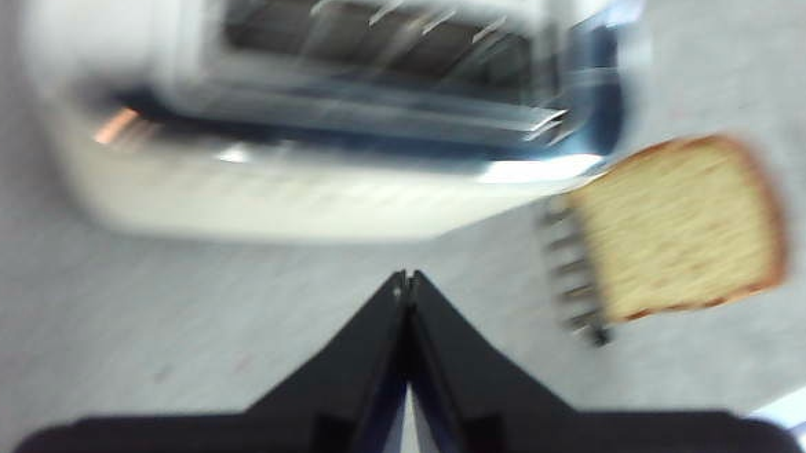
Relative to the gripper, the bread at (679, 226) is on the right.
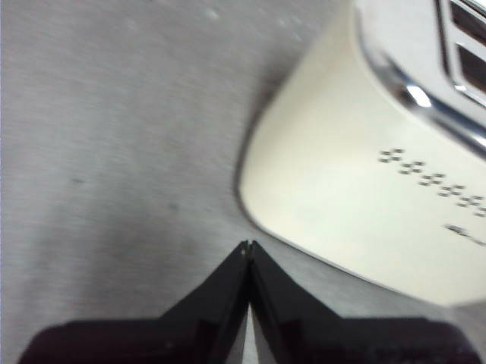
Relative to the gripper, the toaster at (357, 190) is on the right.
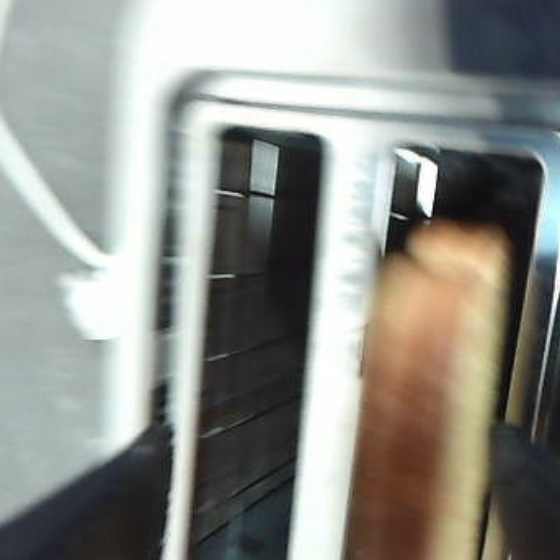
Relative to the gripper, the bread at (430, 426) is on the right.
